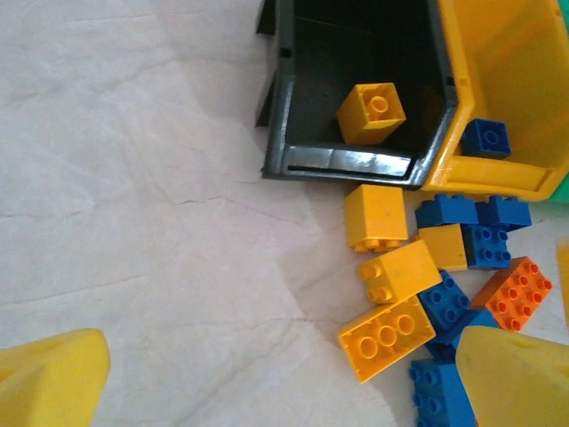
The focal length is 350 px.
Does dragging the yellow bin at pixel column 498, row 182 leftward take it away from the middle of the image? no
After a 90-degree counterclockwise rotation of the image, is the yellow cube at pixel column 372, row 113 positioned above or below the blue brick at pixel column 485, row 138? below
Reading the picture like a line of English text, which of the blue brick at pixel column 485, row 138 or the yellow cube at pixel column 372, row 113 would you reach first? the yellow cube
